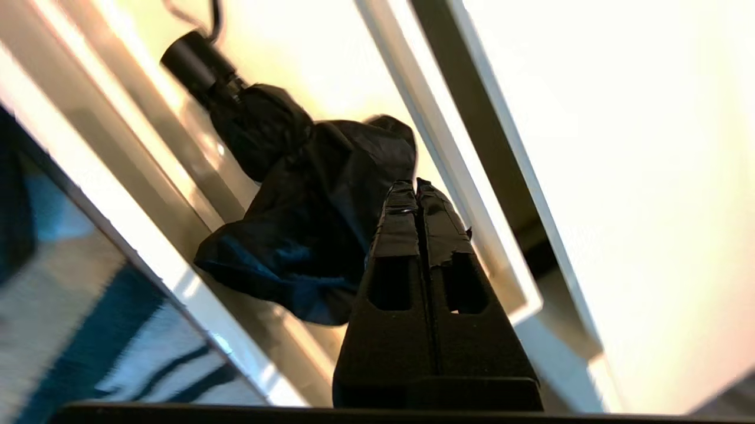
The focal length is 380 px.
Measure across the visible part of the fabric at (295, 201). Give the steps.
Physical size ≈ 12.5 cm
Edges: (270, 300), (316, 122)
Apparent size = √((316 - 270)² + (300 - 122)²) = 184 px
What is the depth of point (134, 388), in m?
0.67
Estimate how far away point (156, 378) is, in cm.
68.0
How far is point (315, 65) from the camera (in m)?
0.31
